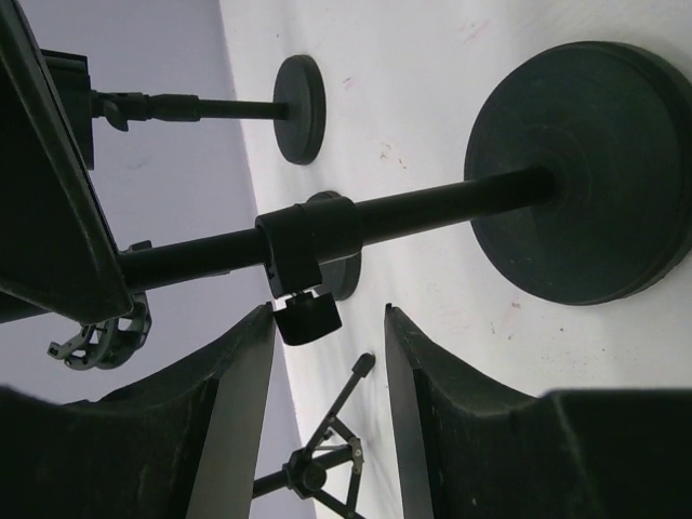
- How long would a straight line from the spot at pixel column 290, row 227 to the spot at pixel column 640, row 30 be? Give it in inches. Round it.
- about 6 in
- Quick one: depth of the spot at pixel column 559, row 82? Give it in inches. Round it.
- about 7 in
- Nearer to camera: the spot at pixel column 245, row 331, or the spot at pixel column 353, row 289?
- the spot at pixel column 245, row 331
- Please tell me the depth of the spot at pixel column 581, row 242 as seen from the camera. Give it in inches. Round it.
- about 7 in
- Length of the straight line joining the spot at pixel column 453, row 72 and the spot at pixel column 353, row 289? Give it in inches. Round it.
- about 8 in
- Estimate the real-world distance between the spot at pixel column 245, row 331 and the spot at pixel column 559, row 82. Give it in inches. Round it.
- about 6 in
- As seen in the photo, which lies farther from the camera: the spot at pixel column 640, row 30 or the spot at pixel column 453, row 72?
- the spot at pixel column 453, row 72
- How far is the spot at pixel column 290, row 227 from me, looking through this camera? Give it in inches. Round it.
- about 5 in
